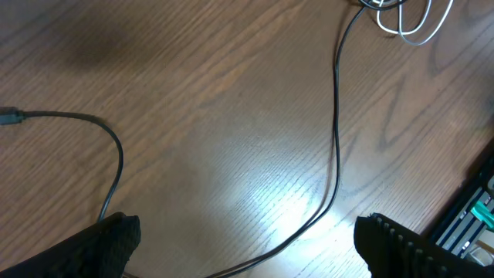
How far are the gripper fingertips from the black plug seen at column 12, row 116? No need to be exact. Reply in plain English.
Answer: Straight-line range from the fingertips to the black plug seen at column 12, row 116: 33 centimeters.
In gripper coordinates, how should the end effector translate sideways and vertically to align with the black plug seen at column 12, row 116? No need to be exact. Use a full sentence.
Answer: Aligning the claw with the black plug seen at column 12, row 116 in the gripper's frame takes 27 centimeters to the left and 3 centimeters down.
